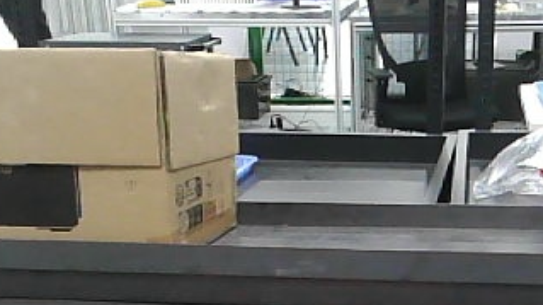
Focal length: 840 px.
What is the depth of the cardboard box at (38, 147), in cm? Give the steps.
Physical span ≈ 21.6 cm
Edges: (38, 50), (38, 237)
Span in pixels = 237 - 50 = 187 px
Depth = focal length · physical span / span in pixels = 840 · 21.6 / 187 = 97.0 cm
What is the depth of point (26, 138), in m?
0.957
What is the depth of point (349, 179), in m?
1.706
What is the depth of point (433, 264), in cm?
92.9
